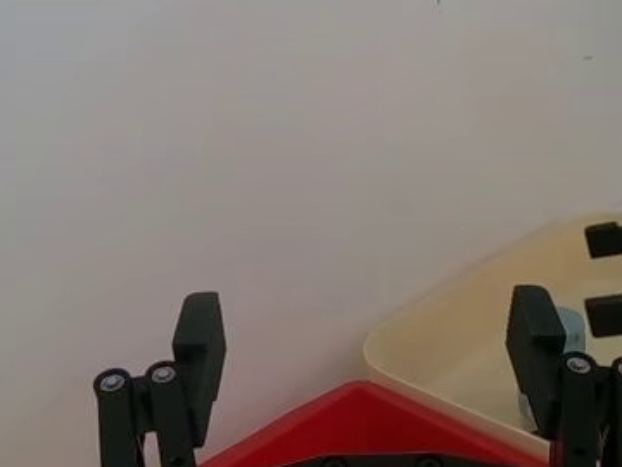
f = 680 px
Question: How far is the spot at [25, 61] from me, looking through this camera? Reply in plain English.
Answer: Approximately 328 millimetres.

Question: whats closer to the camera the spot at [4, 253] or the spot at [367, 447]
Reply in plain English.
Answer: The spot at [4, 253], I think.

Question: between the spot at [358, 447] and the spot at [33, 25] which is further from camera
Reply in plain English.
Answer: That's the spot at [358, 447].

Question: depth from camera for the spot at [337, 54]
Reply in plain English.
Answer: 446 millimetres or so.

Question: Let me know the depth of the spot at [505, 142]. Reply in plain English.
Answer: It's 570 millimetres away.

